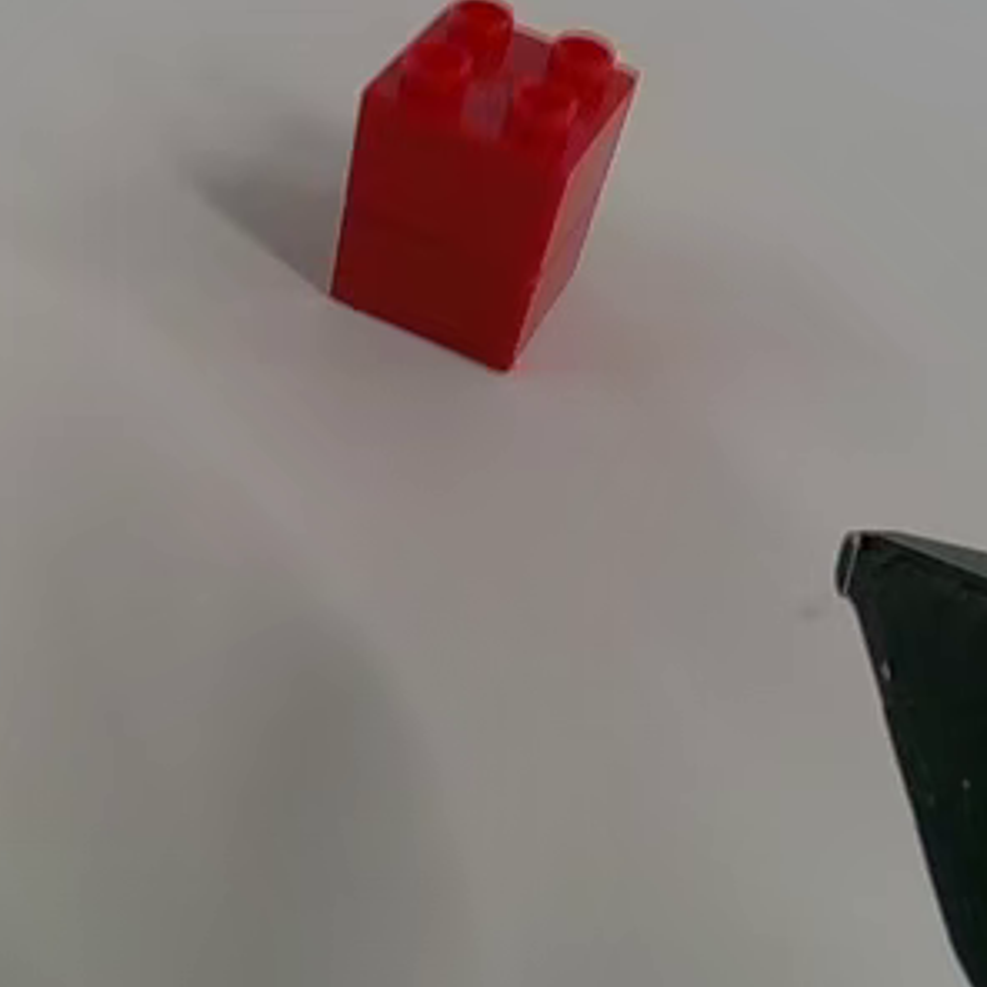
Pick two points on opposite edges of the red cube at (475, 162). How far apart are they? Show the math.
Actual size ≈ 4.7 cm
Opposite edges: (408, 331), (529, 28)
Size in the image = √((529 − 408)² + (331 − 28)²) = 326 px
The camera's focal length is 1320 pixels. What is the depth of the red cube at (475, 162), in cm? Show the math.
Distance = focal length × actual size / size in the image = 1320 × 4.7 / 326 = 19.0 cm
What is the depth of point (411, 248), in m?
0.19
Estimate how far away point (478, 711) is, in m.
0.16
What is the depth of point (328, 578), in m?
0.17
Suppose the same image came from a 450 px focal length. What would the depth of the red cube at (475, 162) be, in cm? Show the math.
Distance = focal length × actual size / size in the image = 450 × 4.7 / 326 = 6.5 cm
